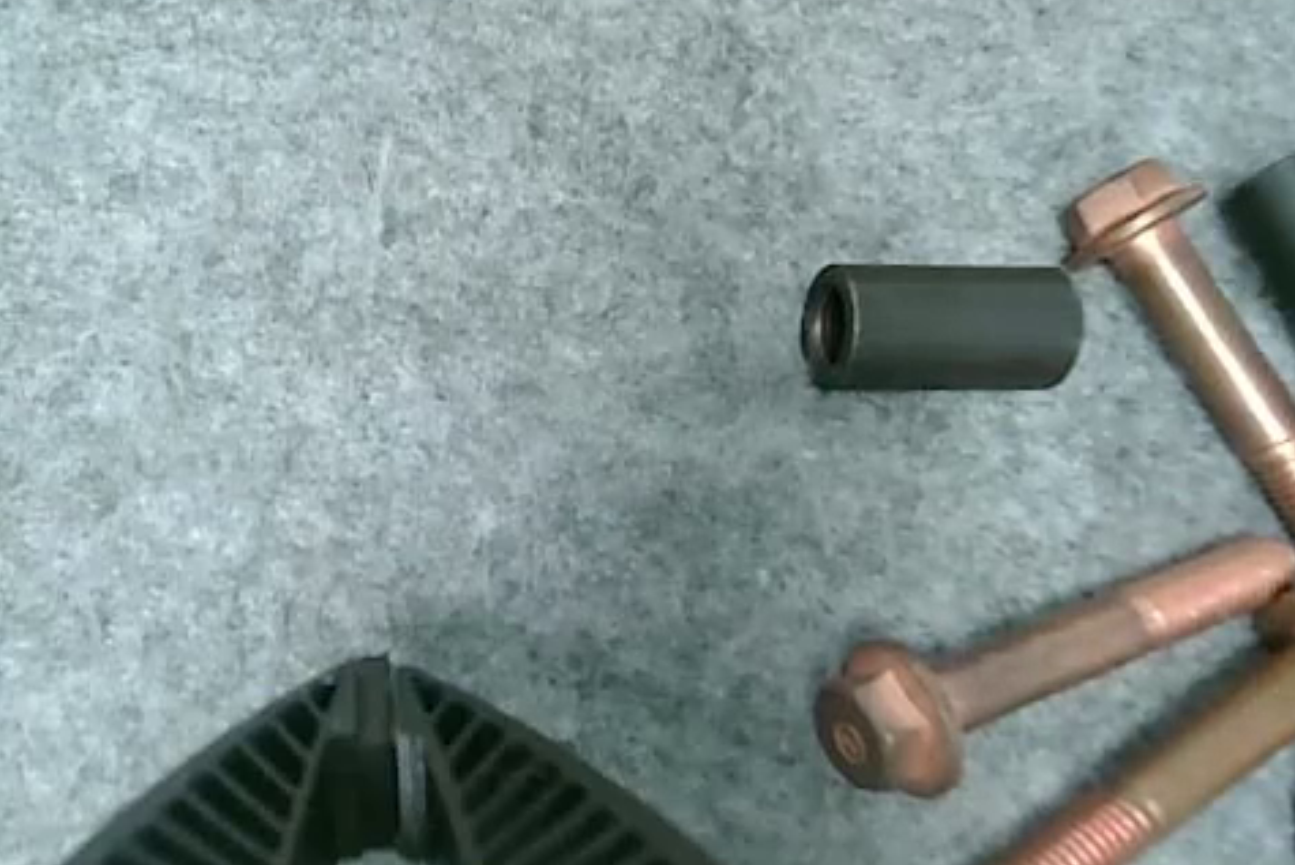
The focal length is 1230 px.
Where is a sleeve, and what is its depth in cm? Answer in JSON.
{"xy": [941, 328], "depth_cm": 17.0}
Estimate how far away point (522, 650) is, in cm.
16.5
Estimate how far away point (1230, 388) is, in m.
0.181
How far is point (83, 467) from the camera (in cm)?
16.6
